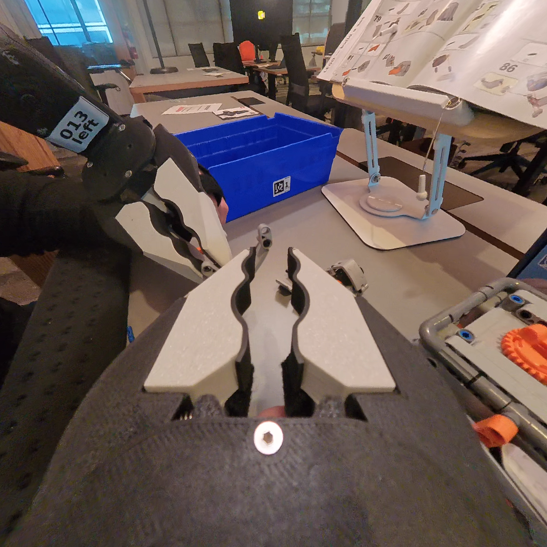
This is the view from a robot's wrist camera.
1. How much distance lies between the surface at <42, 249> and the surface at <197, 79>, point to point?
It's about 71.8 inches.
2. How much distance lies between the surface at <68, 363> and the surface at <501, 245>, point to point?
It's about 21.9 inches.
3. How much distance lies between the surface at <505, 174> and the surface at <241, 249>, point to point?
It's about 111.9 inches.
